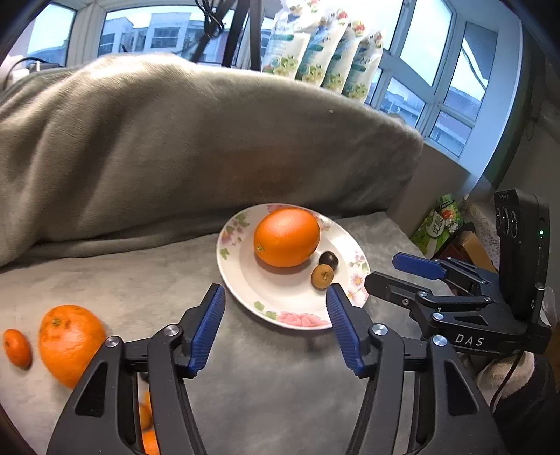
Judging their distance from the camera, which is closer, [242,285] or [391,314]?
[242,285]

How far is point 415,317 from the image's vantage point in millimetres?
110

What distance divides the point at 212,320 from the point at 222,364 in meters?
0.098

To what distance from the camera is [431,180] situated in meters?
0.475

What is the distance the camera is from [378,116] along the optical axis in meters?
0.259

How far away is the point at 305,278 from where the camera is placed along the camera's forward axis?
0.250 metres

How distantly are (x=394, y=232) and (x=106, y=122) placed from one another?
46.9 cm

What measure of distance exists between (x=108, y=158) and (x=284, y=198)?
22.3cm

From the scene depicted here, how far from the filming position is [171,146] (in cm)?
16.5

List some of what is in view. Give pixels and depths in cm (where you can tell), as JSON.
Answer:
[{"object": "small mandarin", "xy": [17, 348]}, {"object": "white flowered plate", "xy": [276, 301], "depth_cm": 21.2}, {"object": "small brown fruit", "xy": [322, 276], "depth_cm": 23.4}, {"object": "small dark fruit", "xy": [328, 259], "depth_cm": 25.5}]

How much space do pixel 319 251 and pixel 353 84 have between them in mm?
401

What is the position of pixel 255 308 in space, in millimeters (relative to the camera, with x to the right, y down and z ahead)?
(-18, 66, 179)

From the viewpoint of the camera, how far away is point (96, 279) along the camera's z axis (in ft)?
0.557

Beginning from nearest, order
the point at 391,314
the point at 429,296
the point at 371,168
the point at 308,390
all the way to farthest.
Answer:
the point at 429,296 < the point at 308,390 < the point at 391,314 < the point at 371,168

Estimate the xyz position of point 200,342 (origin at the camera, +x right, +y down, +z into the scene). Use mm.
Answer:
(-30, 43, 73)

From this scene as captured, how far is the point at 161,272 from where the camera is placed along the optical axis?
8.14 inches

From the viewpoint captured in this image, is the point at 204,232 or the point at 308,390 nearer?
the point at 308,390

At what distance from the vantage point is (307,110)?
208 mm
